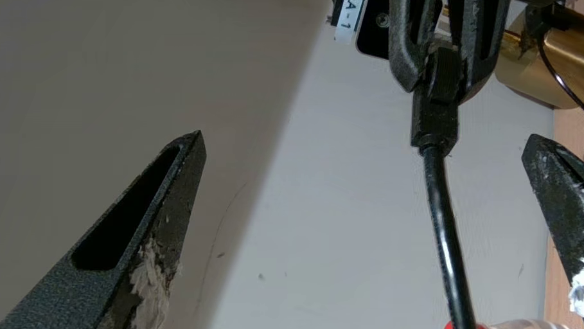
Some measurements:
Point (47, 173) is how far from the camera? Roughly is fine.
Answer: 46 centimetres
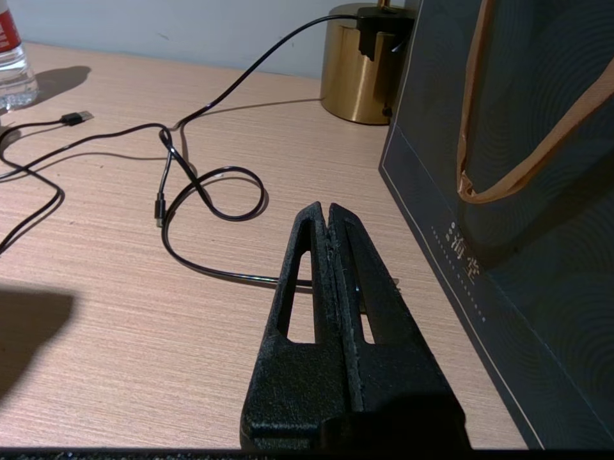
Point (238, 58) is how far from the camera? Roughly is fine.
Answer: 57 centimetres
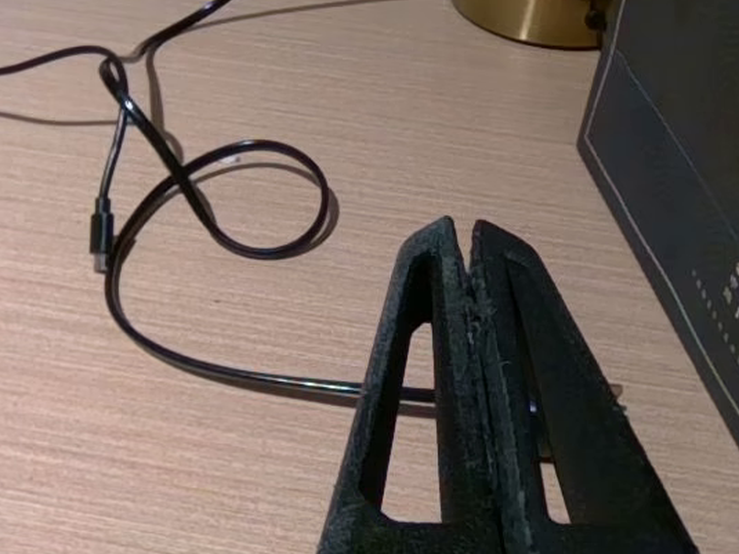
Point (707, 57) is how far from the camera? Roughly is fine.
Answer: 29 centimetres
